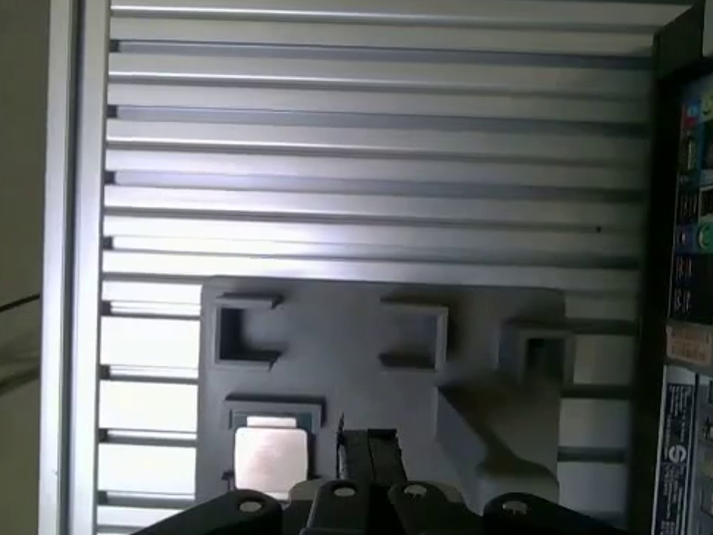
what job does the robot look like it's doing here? It looks like it's handling a CPU for a motherboard assembly task.
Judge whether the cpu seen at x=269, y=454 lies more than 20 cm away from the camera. Yes
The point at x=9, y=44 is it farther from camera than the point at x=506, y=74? Yes
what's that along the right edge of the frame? a computer motherboard, partly in view
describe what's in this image A black gripper hovers over a dark grey fixture holding a square silver-topped part, on a slotted aluminium table with part of a motherboard at the right.
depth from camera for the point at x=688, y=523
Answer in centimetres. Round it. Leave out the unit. 34
